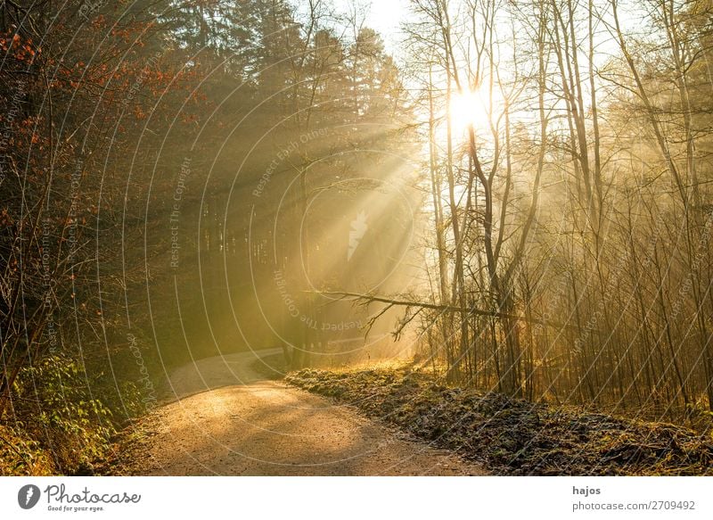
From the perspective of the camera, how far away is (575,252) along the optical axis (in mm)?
9477

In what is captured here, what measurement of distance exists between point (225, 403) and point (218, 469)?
4.52 meters

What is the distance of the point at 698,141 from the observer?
1537cm

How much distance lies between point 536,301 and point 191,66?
10329mm

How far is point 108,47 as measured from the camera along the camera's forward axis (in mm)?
8297

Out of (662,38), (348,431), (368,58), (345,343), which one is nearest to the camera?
(348,431)

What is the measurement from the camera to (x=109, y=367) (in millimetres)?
10844

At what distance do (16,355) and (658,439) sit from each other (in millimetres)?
7117

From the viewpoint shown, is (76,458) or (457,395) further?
(457,395)

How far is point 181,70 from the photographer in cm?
1009

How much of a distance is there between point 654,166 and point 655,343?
4.99 metres

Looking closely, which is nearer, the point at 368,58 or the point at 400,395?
the point at 400,395

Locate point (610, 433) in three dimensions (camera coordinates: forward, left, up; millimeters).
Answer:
(5508, -2653, -1819)

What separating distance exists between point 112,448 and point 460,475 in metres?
4.80

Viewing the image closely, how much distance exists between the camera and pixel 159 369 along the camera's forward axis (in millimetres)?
18281

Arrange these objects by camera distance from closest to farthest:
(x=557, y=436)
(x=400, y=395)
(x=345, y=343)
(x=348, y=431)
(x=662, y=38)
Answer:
(x=557, y=436) → (x=348, y=431) → (x=400, y=395) → (x=662, y=38) → (x=345, y=343)

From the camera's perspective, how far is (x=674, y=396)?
6234mm

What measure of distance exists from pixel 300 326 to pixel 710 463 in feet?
48.8

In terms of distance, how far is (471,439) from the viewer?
21.0 ft

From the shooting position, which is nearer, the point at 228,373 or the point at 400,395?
the point at 400,395

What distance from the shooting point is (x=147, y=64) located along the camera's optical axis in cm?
895

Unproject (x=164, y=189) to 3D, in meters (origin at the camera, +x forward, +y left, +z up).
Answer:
(14.95, 5.45, 2.00)

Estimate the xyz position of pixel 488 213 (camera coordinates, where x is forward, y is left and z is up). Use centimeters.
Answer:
(934, -235, 82)
